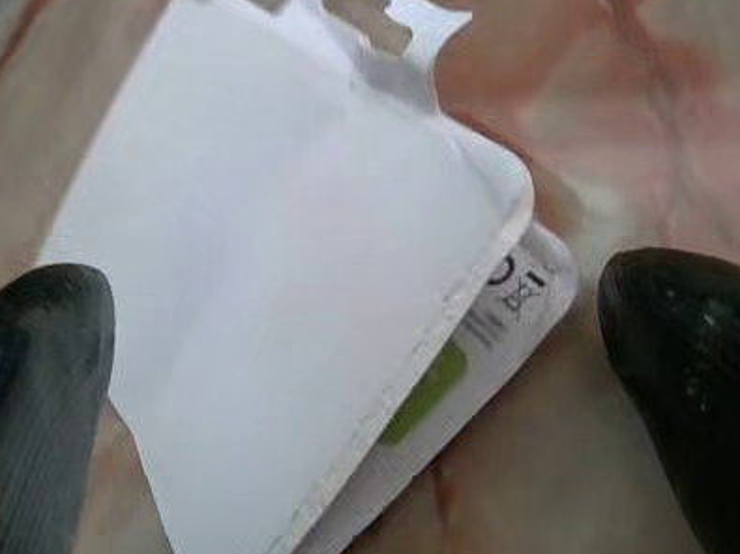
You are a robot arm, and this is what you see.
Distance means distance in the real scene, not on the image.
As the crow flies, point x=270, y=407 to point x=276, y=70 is 0.065 metres.
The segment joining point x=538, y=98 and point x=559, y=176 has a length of 0.018 metres.
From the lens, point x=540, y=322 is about 0.111 metres away.
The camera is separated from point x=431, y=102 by 0.126 metres.
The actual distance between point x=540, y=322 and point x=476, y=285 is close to 0.011 metres.
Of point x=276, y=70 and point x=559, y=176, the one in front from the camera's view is point x=559, y=176.
